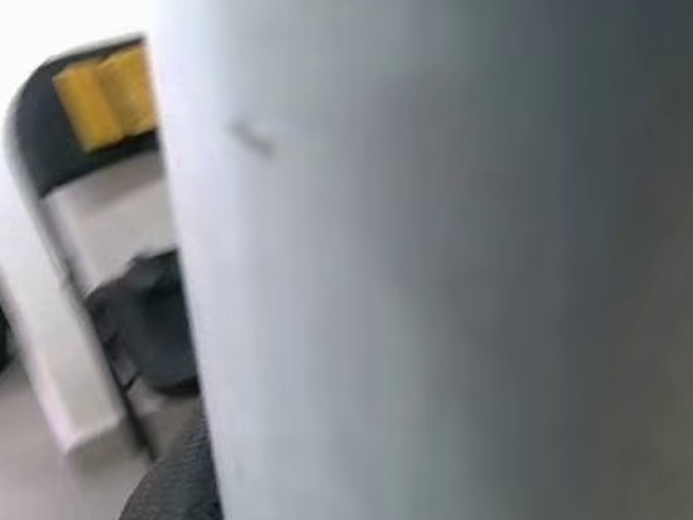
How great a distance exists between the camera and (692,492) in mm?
56

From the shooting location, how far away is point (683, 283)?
5.0 cm

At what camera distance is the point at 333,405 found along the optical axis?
0.057 m

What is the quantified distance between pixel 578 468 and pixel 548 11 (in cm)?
3.3

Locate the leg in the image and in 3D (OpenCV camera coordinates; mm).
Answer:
(528, 236), at (12, -2, 49)

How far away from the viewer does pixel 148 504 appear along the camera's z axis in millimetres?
68

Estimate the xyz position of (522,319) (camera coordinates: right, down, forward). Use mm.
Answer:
(12, 4, 51)

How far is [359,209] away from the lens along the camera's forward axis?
51 millimetres

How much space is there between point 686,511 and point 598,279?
0.022 m

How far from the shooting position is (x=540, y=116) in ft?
0.155

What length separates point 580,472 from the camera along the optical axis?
54 millimetres

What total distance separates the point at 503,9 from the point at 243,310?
0.030 meters

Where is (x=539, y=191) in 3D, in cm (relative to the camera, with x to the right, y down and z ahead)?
(1.3, -0.5, 4.8)

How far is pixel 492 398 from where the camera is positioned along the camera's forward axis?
5.3cm
